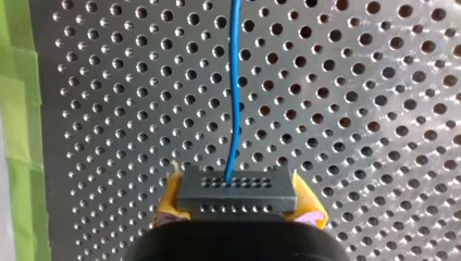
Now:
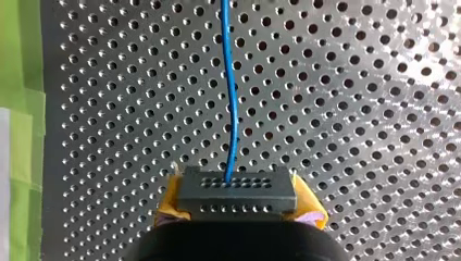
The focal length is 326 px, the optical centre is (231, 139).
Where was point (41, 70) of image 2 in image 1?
[30, 21]
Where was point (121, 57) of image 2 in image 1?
out of view
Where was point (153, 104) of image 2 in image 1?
[171, 61]
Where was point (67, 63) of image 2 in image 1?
[61, 10]
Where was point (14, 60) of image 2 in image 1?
out of view
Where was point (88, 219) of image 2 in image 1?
[99, 202]
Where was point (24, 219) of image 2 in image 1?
[27, 203]
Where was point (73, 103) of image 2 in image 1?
[71, 63]
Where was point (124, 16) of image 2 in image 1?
out of view
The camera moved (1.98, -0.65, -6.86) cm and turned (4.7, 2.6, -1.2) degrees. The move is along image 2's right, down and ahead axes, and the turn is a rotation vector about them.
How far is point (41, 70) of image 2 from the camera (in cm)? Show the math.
Same point in image 1: (30, 21)
Lens distortion: small
Without the rotation = (30, 21) rotated by (-4.7, -2.6, 1.2) degrees = (17, 43)
Parallax in y = 43 - 70 = -27 px
Pixels from centre = 43 - 139 = -96 px
Depth = (focal length · move down - pixels from centre · move ahead) / parallax = (326 · (-0.65) - (-96) · (-6.86)) / (-27) = (-211.9 - 658.56) / (-27) = -870.46 / (-27) = 32.2 cm
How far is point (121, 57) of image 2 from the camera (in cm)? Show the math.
Same point in image 1: out of view, so can't triangulate
Depth ≈ 31.6 cm
